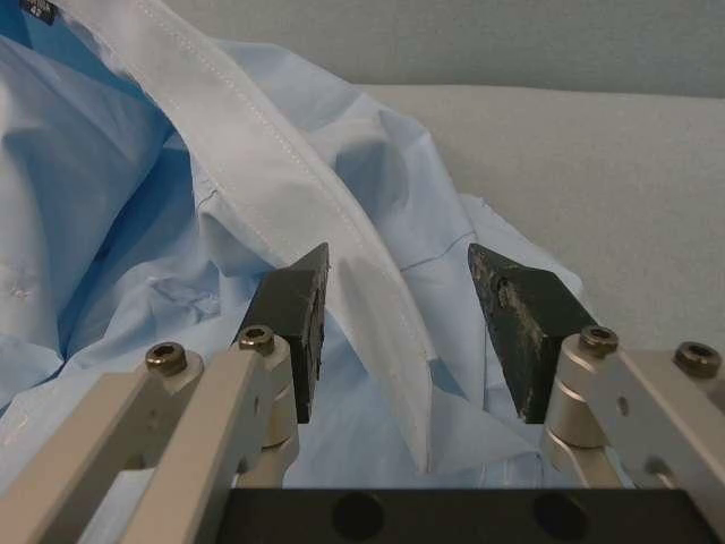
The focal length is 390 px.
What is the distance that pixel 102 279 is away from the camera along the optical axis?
17.8cm

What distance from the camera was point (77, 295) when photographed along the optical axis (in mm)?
169

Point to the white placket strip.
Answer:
[297,192]
